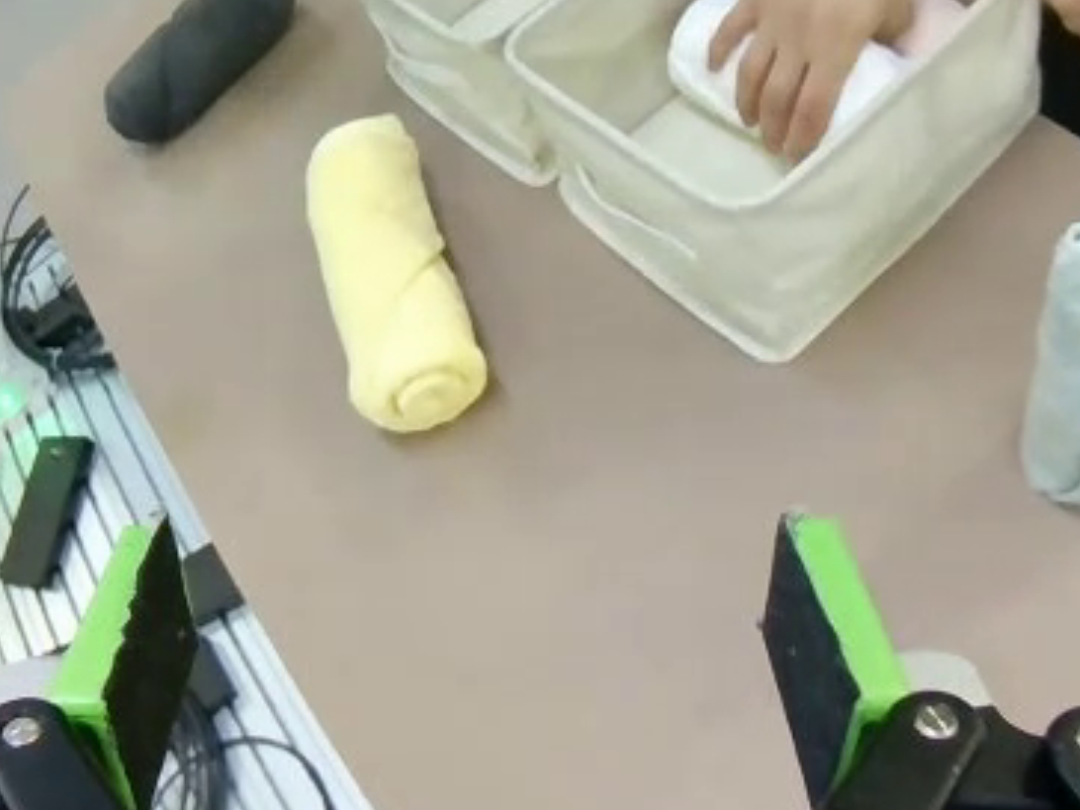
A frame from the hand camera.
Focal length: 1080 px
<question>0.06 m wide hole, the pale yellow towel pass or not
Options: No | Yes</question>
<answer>No</answer>
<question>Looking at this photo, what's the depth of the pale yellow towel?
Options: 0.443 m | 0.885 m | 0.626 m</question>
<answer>0.626 m</answer>
